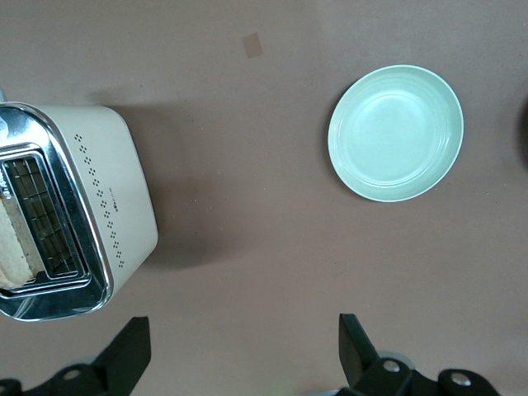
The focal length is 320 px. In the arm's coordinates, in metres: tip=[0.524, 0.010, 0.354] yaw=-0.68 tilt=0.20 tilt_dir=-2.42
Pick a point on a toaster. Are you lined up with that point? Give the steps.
Toaster: pixel (77, 222)
Going straight down, the gripper lands at: (267, 176)
Offset right in the image ≈ -0.202 m
Offset up in the image ≈ -0.009 m
Image right, in the arm's axes = (cos(yaw), sin(yaw)) = (cos(-0.68), sin(-0.68)) = (0.778, -0.629)
Image up, in the arm's axes = (-sin(yaw), cos(yaw)) = (0.629, 0.778)
Move = offset right × image right + offset up × image up = -0.202 × (0.778, -0.629) + (-0.009) × (0.629, 0.778) = (-0.163, 0.120) m
New position = tip + move = (0.524, 0.010) + (-0.163, 0.120) = (0.361, 0.130) m
Distance to move = √((-0.163)² + 0.120²) = 0.202 m
Lined up (within 0.02 m)? 0.202 ≥ 0.02, so no
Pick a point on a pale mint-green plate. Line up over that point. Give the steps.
Pale mint-green plate: pixel (397, 131)
Going straight down, the gripper lands at: (267, 176)
Offset right in the image ≈ 0.198 m
Offset up in the image ≈ 0.070 m
Image right, in the arm's axes = (cos(yaw), sin(yaw)) = (cos(-0.68), sin(-0.68)) = (0.778, -0.629)
Image up, in the arm's axes = (-sin(yaw), cos(yaw)) = (0.629, 0.778)
Move = offset right × image right + offset up × image up = 0.198 × (0.778, -0.629) + 0.070 × (0.629, 0.778) = (0.198, -0.070) m
New position = tip + move = (0.524, 0.010) + (0.198, -0.070) = (0.722, -0.060) m
Distance to move = √(0.198² + (-0.070)²) = 0.210 m
Already lined up (within 0.02 m)? 0.210 ≥ 0.02, so no
